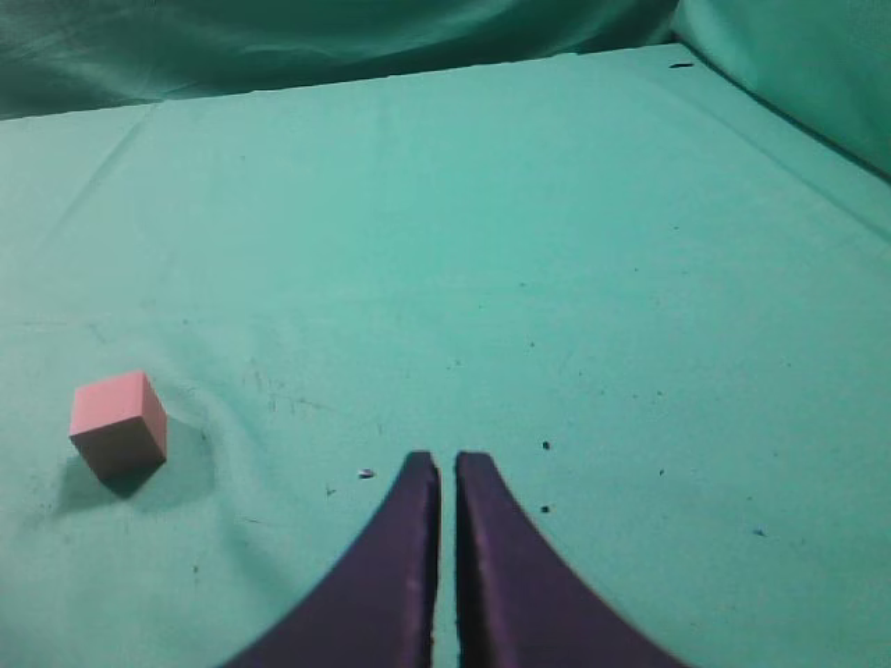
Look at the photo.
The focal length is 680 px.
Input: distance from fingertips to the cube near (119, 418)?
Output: 22 centimetres.
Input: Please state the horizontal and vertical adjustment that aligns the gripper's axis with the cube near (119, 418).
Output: Left 13 centimetres, down 9 centimetres.
